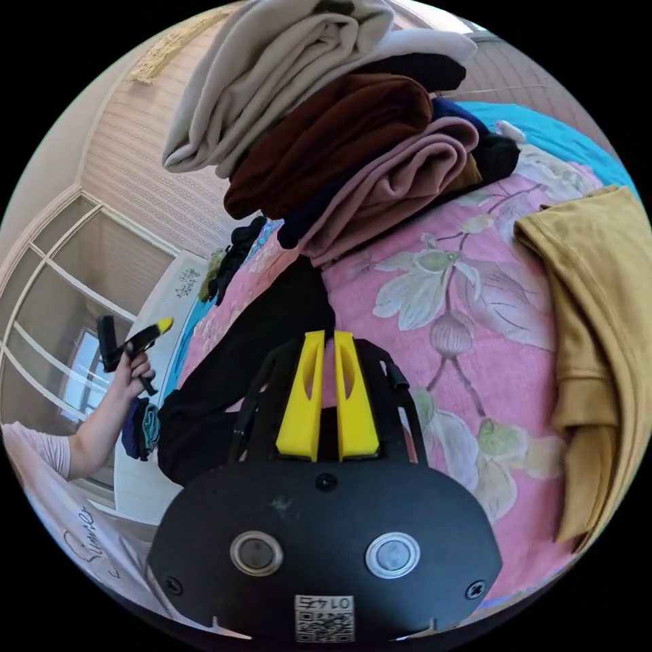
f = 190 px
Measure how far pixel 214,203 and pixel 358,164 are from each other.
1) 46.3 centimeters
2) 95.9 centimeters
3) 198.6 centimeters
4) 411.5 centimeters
3
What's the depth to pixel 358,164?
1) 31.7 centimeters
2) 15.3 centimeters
2
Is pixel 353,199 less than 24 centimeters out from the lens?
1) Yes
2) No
1
